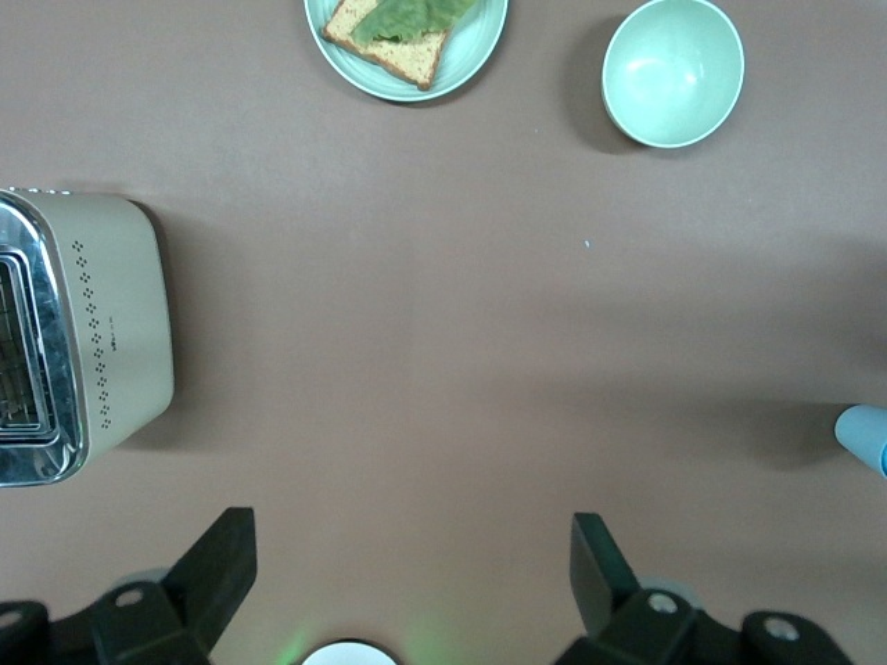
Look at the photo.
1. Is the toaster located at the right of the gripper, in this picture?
Nope
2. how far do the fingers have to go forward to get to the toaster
291 mm
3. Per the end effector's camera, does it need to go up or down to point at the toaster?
Up
